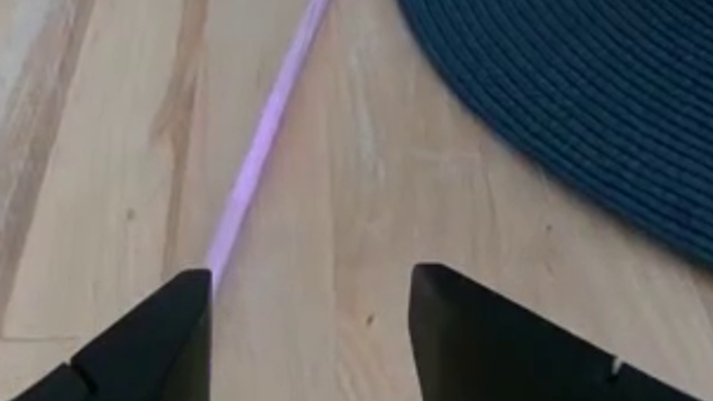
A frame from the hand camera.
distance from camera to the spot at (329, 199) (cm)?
I'd say 23.6 cm.
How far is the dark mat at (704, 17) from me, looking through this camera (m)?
Approximately 0.280 m.
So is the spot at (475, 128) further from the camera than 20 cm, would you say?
yes
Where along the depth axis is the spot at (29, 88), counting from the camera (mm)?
Estimated at 269 mm.
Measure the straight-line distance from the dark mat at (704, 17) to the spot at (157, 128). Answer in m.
That's roughly 0.192 m.
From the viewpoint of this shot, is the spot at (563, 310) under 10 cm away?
no
